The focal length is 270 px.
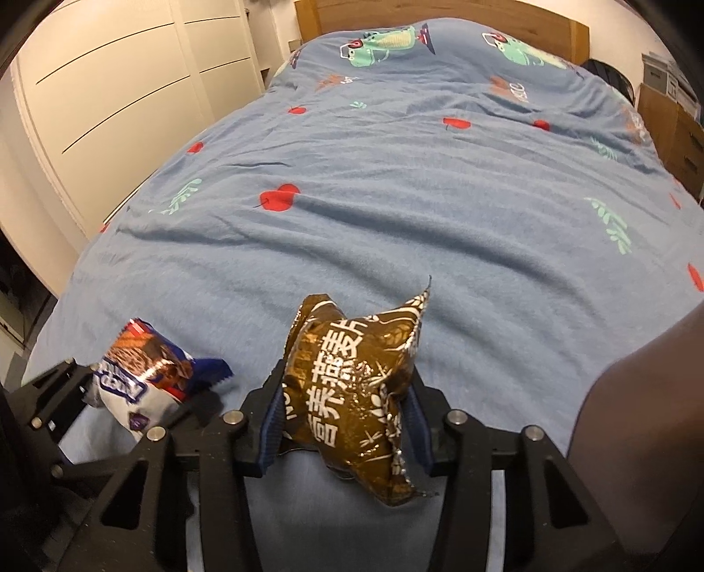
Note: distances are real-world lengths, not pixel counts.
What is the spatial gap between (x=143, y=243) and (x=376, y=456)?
0.33 m

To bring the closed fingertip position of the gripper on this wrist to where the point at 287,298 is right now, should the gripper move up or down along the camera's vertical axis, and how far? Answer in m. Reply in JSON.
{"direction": "up", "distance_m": 0.034}

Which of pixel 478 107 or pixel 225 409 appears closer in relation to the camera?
pixel 225 409

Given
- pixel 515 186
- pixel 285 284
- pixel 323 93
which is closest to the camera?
pixel 285 284

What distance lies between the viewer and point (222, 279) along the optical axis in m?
0.19

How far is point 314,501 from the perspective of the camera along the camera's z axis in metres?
0.10

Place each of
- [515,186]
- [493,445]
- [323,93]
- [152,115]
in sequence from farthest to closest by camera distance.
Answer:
[152,115], [323,93], [515,186], [493,445]

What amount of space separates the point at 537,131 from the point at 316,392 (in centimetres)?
52.5

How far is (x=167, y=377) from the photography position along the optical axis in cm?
10.8

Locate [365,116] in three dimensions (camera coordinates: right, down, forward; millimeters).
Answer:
(34, -287, 369)

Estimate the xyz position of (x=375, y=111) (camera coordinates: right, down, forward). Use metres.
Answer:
(0.052, -0.310, 0.381)

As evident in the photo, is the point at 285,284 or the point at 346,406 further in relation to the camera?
the point at 285,284

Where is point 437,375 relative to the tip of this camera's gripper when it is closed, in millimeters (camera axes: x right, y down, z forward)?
(48, 6, 2)

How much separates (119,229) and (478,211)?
1.553 ft

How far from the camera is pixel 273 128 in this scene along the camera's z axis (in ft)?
1.38

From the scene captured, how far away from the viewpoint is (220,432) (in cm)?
6.8

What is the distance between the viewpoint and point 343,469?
0.09 metres

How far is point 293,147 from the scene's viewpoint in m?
0.32

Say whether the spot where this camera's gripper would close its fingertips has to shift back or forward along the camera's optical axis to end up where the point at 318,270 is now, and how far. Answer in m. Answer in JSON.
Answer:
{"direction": "forward", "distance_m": 0.056}

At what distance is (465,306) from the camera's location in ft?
0.49

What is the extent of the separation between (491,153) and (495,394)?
0.27 m

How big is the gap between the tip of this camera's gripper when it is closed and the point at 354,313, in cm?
4.0

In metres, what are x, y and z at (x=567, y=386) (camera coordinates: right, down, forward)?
(0.131, 0.054, 0.111)

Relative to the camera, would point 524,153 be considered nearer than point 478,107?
Yes

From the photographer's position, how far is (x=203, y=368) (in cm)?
12.5

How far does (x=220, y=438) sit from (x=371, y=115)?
0.45 m

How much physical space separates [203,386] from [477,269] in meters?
0.18
